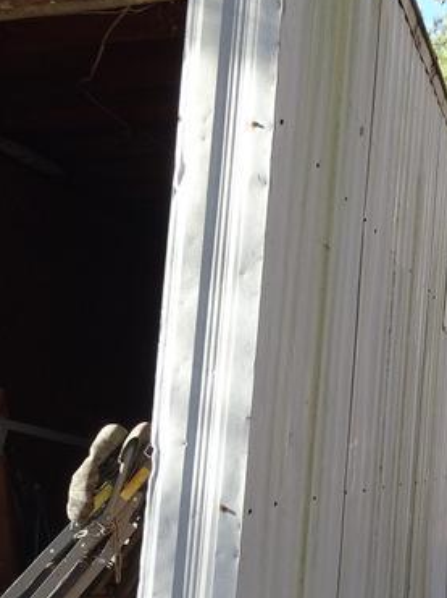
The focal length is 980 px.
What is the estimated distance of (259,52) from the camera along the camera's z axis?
7.30ft

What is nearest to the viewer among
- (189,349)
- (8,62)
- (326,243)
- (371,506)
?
(189,349)

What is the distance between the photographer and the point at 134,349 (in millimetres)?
7410

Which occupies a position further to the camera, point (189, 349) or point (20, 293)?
point (20, 293)

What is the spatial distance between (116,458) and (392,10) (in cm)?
177

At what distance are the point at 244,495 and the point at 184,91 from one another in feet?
3.03

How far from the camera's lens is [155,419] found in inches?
84.0

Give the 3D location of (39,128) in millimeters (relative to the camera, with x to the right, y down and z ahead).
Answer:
(-1119, -1030, 6197)

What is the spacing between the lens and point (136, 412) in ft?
23.1

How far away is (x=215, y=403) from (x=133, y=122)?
159 inches

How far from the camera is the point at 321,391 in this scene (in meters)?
2.59

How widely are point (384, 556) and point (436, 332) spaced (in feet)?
3.88

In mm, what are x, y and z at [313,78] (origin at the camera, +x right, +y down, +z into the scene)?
(225, -540, 2477)

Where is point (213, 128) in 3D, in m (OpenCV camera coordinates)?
(-0.02, -0.38, 2.23)

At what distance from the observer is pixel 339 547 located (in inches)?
111

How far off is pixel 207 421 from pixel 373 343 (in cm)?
114

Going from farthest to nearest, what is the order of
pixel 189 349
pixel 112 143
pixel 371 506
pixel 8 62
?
pixel 112 143 → pixel 8 62 → pixel 371 506 → pixel 189 349

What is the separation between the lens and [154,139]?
6.22 m

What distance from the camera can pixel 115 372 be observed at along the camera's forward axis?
7303 millimetres

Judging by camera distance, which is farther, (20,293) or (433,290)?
(20,293)

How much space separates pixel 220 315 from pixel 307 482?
1.99 feet

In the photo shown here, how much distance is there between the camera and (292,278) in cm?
233
